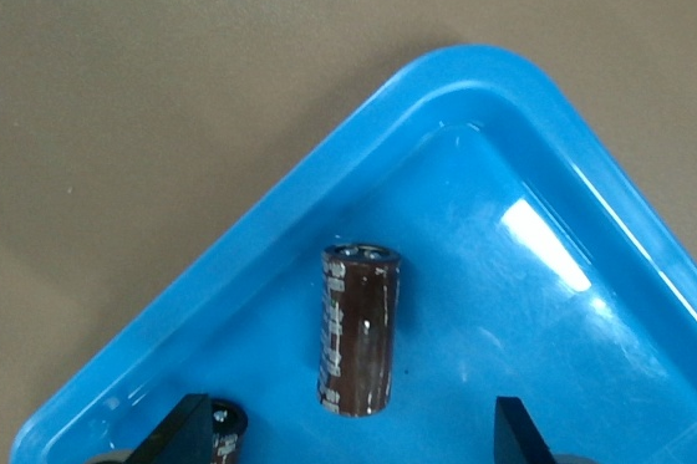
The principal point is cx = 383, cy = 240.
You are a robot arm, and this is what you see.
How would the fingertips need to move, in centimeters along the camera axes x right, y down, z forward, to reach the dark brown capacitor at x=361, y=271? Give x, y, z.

(0.3, -5.1, 0.4)

